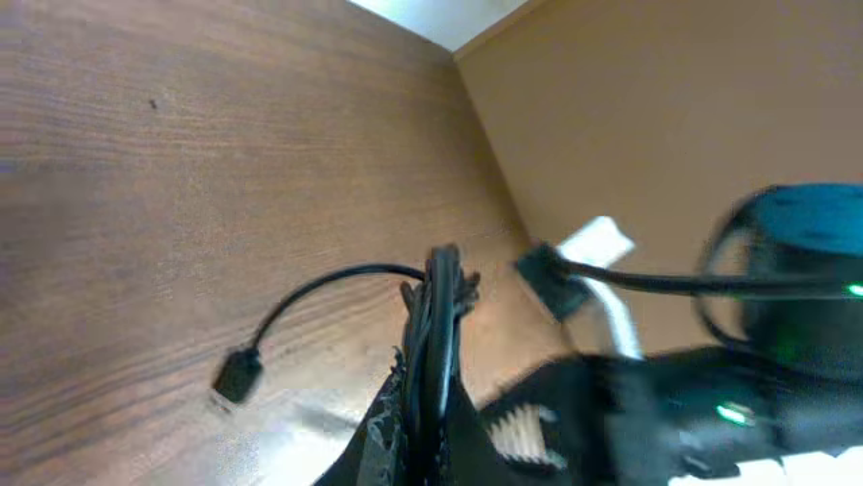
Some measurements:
1. So how long's the small dark plug at (240, 371) in centimetres?
Roughly 3.8 centimeters
2. Set the gripper width for the small dark plug at (240, 371): how wide is it in centimetres?
Roughly 2.5 centimeters
